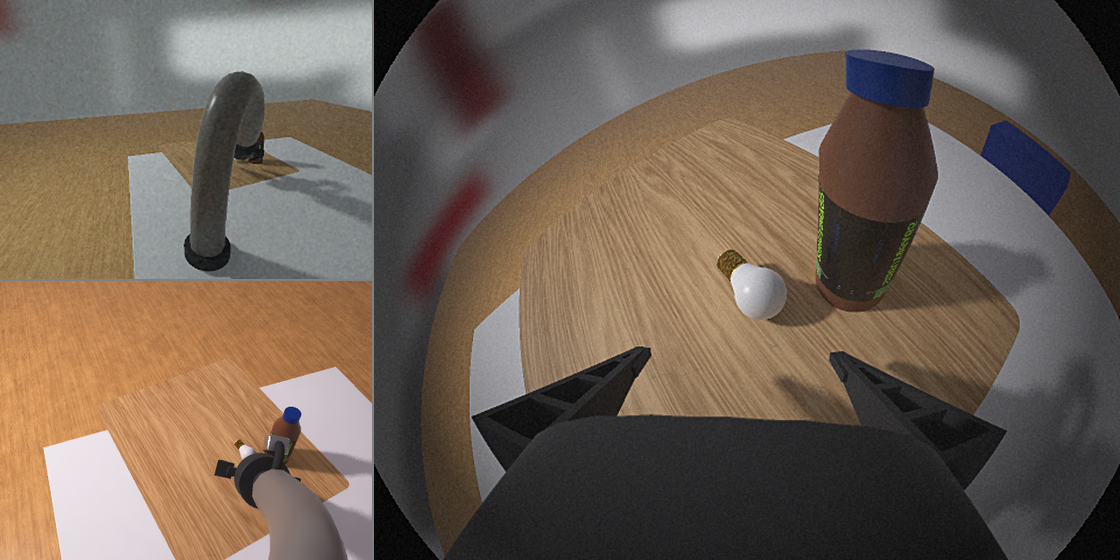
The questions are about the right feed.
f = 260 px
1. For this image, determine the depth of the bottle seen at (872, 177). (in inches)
About 2.9 inches.
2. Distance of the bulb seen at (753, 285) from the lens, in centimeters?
Somewhere near 14.0 centimeters.
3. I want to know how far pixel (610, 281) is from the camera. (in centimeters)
I'd estimate 20.4 centimeters.
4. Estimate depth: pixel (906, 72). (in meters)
Roughly 0.046 meters.
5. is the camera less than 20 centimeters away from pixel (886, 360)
Yes.
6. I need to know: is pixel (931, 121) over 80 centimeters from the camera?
Yes.
